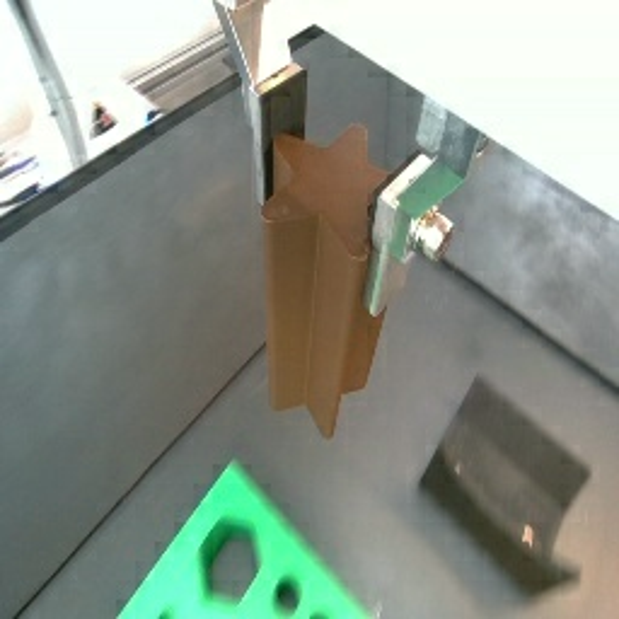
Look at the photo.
Q: Locate any fixture and estimate the distance from the camera (millimeters). Return JSON.
A: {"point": [511, 475], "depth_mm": 385}
Q: Compute the depth of point column 165, row 211 in camera coordinates. Answer in millimeters. Return JSON.
A: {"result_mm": 396}
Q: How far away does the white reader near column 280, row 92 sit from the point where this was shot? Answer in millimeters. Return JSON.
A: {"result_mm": null}
